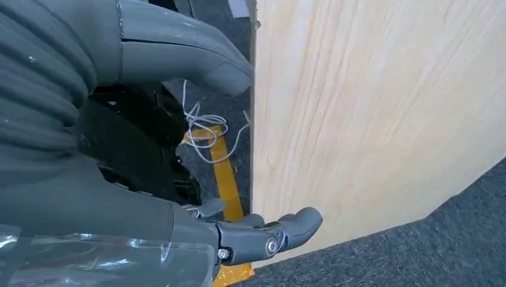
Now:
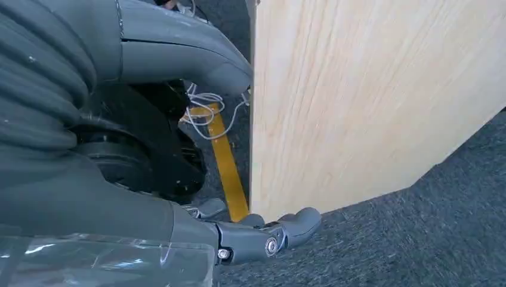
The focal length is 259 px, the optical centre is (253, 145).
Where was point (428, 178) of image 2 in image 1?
[444, 209]
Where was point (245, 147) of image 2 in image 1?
[248, 172]
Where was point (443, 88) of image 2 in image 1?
[464, 117]
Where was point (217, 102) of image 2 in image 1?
[220, 124]
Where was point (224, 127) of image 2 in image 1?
[227, 151]
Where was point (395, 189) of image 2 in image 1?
[408, 221]
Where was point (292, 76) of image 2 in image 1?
[297, 105]
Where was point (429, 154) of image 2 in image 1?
[446, 185]
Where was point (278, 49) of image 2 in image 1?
[282, 76]
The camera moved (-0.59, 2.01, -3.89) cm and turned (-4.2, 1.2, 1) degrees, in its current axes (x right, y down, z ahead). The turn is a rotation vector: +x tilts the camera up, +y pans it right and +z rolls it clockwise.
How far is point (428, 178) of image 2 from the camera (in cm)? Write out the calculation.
Match in image 1: (444, 209)
Lens distortion: small
Without the rotation = (444, 209) rotated by (4.2, -1.2, -1) degrees = (434, 185)
Disparity in y = 185 - 178 = 7 px, too small to triangulate
Depth by eye ~ 92.8 cm
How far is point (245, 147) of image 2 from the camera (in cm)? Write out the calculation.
Match in image 1: (248, 172)
Lens distortion: small
Without the rotation = (248, 172) rotated by (4.2, -1.2, -1) degrees = (243, 153)
Disparity in y = 153 - 147 = 6 px, too small to triangulate
Depth by eye ~ 98.9 cm
